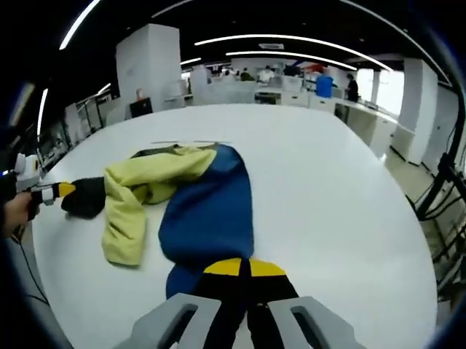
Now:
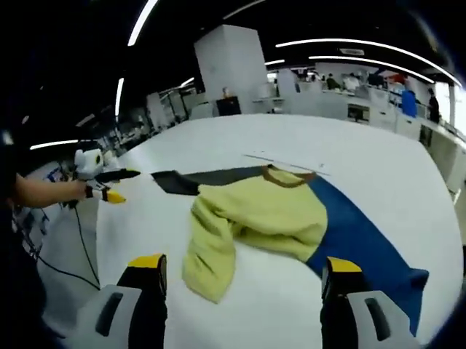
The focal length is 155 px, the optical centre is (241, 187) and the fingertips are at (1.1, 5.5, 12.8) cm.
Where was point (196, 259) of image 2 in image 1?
[110, 230]
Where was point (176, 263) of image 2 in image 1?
[97, 244]
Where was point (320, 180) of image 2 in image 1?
[220, 146]
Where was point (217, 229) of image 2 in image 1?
[120, 193]
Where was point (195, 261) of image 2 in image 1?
[111, 232]
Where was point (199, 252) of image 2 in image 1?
[111, 219]
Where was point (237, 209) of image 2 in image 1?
[136, 172]
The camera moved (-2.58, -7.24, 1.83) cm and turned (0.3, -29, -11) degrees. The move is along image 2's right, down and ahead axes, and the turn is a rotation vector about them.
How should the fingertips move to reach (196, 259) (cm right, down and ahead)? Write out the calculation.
In image 1: (110, 230)
Lens distortion: too large to triangulate
Estimated depth ≈ 19.6 cm
Right of the camera ≈ -6.5 cm
Down from the camera ≈ 10.3 cm
From the fingertips = (right, down, depth) − fingertips = (-6.5, 10.3, 19.6) − (1.1, 5.5, 12.8) = (-7.6, 4.8, 6.8) cm
Between the fingers? no
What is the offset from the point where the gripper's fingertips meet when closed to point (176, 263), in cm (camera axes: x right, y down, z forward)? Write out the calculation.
In image 1: (97, 244)
Lens distortion: too large to triangulate
Estimated depth ≈ 22.1 cm
Right of the camera ≈ -11.0 cm
Down from the camera ≈ 12.9 cm
From the fingertips = (right, down, depth) − fingertips = (-11.0, 12.9, 22.1) − (1.1, 5.5, 12.8) = (-12.1, 7.4, 9.3) cm
Between the fingers? no
